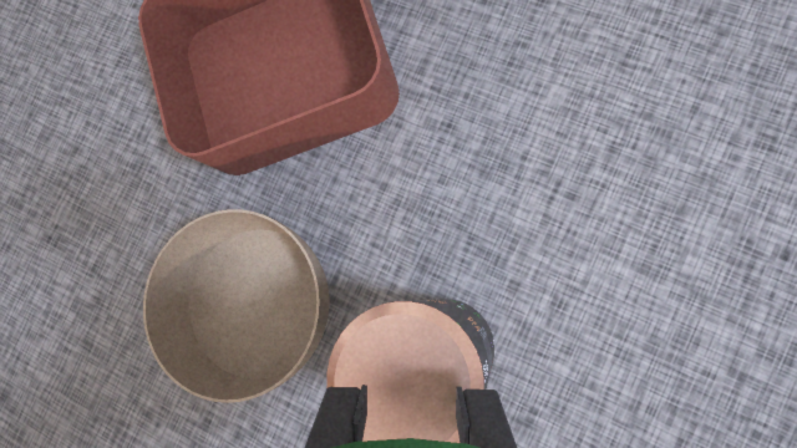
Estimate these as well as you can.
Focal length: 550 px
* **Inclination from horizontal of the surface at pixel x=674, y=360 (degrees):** 0°
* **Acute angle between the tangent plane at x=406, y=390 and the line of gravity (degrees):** 90°
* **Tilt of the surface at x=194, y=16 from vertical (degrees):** 0°
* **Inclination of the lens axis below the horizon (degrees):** 76°
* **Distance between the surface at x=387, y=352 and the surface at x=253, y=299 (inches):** 6.7 inches
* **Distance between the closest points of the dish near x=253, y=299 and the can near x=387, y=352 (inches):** 1.5 inches
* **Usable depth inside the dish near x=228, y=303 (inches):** 1.3 inches
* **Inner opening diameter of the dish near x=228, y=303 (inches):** 3.9 inches
